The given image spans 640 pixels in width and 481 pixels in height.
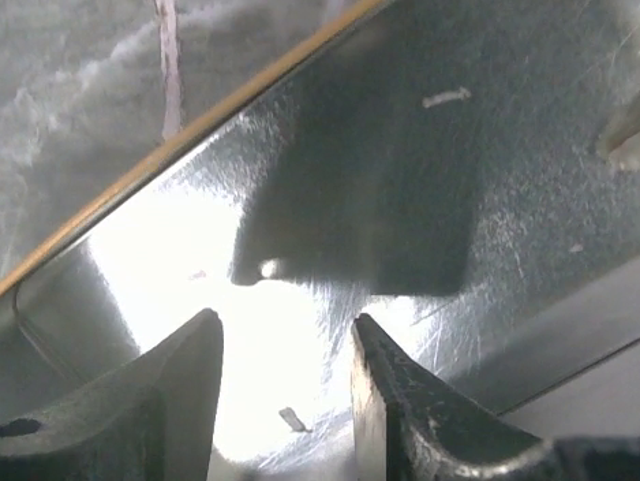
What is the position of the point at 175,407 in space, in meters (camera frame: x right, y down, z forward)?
(-0.023, 0.027, 0.094)

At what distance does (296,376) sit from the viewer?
0.174 m

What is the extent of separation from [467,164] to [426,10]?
0.125 ft

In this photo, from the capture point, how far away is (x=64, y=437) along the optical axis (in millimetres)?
71

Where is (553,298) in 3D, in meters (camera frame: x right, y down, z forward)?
(0.063, 0.016, 0.160)

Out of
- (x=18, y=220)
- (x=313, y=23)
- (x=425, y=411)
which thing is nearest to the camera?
(x=425, y=411)

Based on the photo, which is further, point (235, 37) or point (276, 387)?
point (276, 387)

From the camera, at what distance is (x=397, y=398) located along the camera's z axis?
3.50 inches

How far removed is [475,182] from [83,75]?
0.103 metres

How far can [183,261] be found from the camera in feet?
0.530

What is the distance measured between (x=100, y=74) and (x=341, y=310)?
3.50 inches

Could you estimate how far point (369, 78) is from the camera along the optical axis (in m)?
0.143

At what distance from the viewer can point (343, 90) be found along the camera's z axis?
144 mm

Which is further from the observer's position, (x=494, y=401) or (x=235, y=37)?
(x=494, y=401)

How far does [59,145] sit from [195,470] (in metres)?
0.094

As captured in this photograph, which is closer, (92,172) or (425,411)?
(425,411)

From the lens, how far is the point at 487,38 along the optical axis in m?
0.138

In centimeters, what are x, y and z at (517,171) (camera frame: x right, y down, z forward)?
(5.0, -1.7, 14.9)

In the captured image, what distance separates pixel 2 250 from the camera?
168mm

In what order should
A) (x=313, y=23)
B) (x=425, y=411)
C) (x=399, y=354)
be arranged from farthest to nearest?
(x=313, y=23)
(x=399, y=354)
(x=425, y=411)

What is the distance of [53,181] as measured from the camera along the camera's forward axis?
159 millimetres

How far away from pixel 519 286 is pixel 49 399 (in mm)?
134

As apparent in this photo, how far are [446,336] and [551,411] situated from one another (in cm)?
3.5
